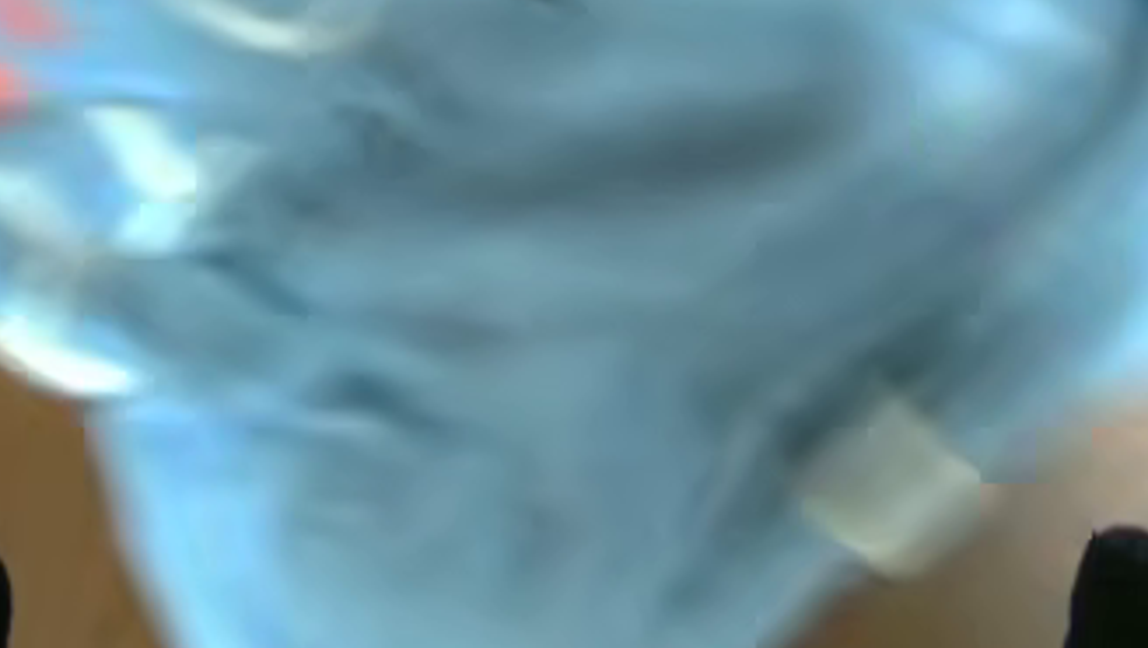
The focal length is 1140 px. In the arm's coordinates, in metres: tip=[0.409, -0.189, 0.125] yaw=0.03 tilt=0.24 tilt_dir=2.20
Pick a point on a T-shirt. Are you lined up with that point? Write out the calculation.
T-shirt: at (568, 131)
Spot straight below the gripper: (619, 187)
Offset right in the image ~ -0.009 m
Offset up in the image ~ 0.010 m
Image right, in the arm's axes = (cos(yaw), sin(yaw)) = (cos(0.03), sin(0.03)) = (1.000, 0.030)
Image up, in the arm's axes = (-sin(yaw), cos(yaw)) = (-0.030, 1.000)
Move = offset right * image right + offset up * image up = -0.009 * (1.000, 0.030) + 0.010 * (-0.030, 1.000) = (-0.009, 0.010) m
Target = tip + move = (0.409, -0.189) + (-0.009, 0.010) = (0.400, -0.179) m
Distance to move = sqrt((-0.009)**2 + 0.010**2) = 0.013 m
Lined up (within 0.02 m)? 0.013 < 0.02, so yes
